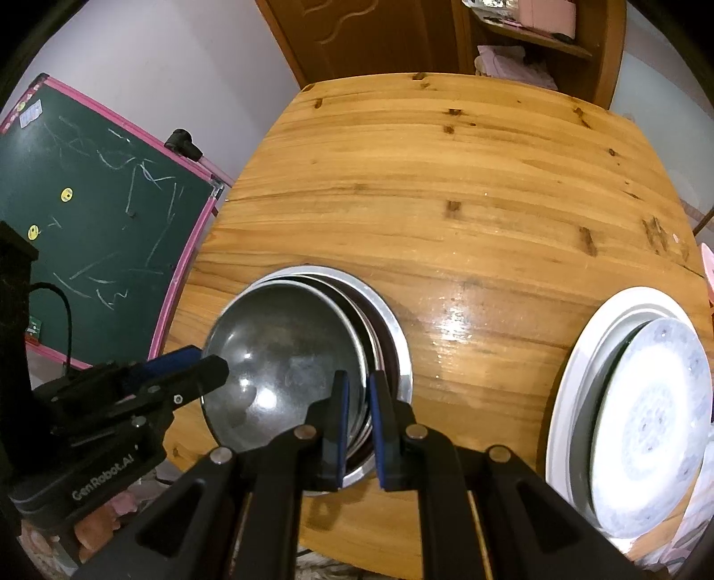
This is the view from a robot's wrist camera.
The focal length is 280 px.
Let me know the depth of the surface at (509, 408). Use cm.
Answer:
Around 16.4 cm.
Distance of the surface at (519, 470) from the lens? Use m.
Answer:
About 0.056 m from the camera.
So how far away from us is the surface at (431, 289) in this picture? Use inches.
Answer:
That's 8.2 in.
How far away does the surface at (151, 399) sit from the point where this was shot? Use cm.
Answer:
Somewhere near 9.0 cm.
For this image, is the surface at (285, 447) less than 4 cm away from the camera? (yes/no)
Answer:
No.
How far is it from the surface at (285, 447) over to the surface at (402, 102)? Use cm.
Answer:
It's about 41.8 cm.
